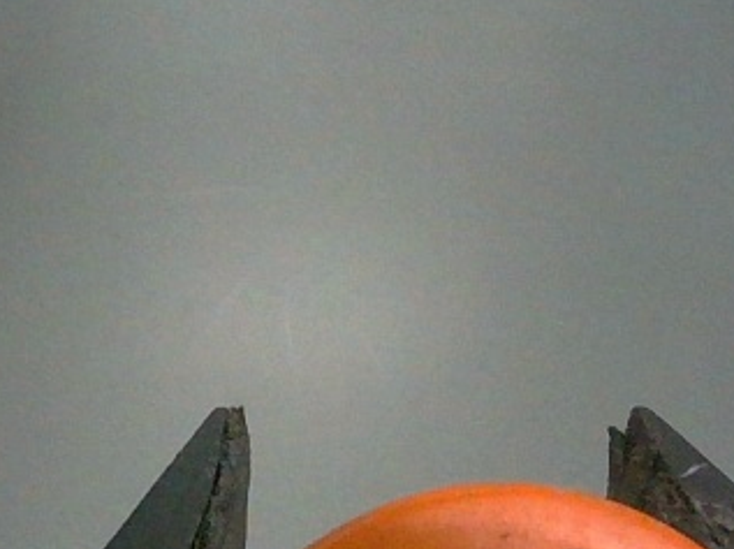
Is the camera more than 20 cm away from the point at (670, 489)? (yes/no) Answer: no
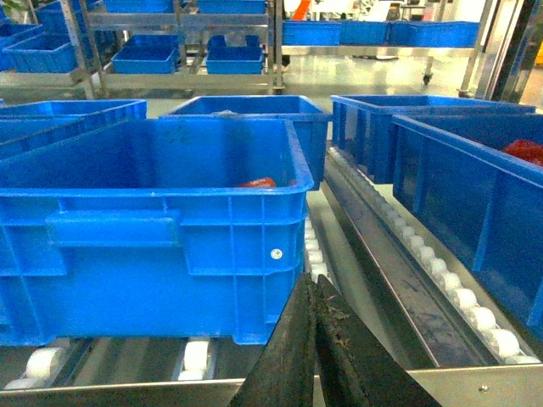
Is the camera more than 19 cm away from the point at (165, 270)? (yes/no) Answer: yes
